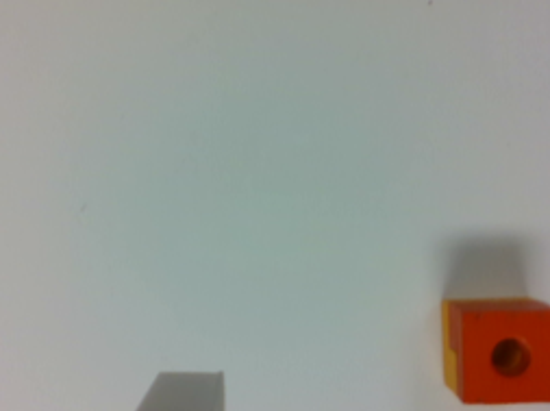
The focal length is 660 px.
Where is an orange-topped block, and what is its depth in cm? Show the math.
Location: (498, 340)
Endpoints: (501, 299), (501, 403)
Size in pixels = 403 - 299 = 104 px
Real size ~ 4.4 cm
Distance = focal length * real size / size in pixels = 660 * 4.4 / 104 = 27.9 cm
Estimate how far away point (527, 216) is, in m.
0.30
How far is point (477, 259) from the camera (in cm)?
30.4
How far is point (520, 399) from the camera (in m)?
0.28
